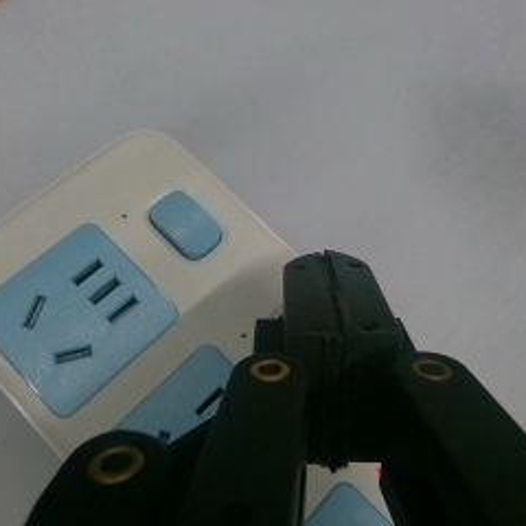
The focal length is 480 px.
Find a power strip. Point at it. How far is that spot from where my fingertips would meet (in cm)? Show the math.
Where the fingertips would meet: at (319, 294), depth ~ 11.4 cm
Power strip: at (101, 299), depth ~ 11.0 cm
Forward = object depth - fingertip depth = 11.0 - 11.4 = -0.4 cm
Right of the fingertips ~ -5.1 cm
Down from the fingertips ~ 0.1 cm
Total distance = sqrt(forward**2 + right**2 + down**2) = sqrt((-0.4)**2 + (-5.1)**2 + 0.1**2) = 5.1 cm
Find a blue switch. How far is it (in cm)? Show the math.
Location: (187, 224)
Edge pixels: (159, 199), (211, 250)
Apparent span = sqrt((211 - 159)**2 + (250 - 199)**2) = 73 px
True span ~ 1.9 cm
Depth = focal length * true span / apparent span = 480 * 1.9 / 73 = 12.5 cm
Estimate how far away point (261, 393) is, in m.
0.067
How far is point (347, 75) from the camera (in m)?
0.181
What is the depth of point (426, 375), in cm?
7.1
